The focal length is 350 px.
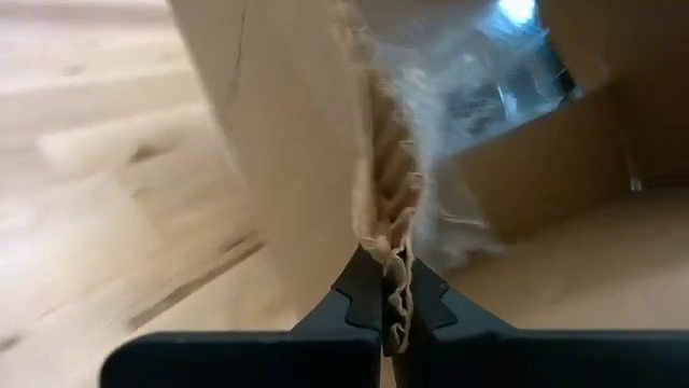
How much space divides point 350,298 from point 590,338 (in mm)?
41

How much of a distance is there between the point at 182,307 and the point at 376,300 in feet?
0.99

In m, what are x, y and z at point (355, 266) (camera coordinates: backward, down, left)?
(-0.084, 0.017, -0.002)

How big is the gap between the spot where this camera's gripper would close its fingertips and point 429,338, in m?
0.05

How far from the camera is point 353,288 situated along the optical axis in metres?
0.07

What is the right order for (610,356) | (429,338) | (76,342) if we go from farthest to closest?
(76,342)
(429,338)
(610,356)

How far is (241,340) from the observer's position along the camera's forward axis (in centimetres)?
3.4

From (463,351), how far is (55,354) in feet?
1.04

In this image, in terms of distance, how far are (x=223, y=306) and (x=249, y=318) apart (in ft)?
0.10

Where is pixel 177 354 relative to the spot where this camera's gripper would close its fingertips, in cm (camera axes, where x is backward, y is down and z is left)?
(7.5, -0.3, 2.7)

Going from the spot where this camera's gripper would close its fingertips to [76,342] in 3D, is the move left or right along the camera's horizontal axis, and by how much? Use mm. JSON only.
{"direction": "left", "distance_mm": 213}

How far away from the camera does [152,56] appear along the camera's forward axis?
40.0cm

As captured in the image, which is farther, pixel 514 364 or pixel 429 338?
pixel 429 338

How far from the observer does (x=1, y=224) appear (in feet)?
0.84

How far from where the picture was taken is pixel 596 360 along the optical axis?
0.04 meters

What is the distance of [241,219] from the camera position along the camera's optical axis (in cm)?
39.1

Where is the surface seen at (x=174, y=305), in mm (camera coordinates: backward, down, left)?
(-311, 97, 155)

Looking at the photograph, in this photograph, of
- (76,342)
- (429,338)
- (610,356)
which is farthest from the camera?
(76,342)

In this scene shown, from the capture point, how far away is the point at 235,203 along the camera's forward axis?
1.293 feet

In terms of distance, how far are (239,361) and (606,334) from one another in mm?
37

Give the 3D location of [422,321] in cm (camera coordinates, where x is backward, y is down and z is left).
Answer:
(-6.1, 2.2, -1.3)

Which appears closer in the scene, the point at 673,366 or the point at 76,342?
the point at 673,366

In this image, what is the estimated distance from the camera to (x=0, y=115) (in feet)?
0.93

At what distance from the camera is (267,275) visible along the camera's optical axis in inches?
15.06
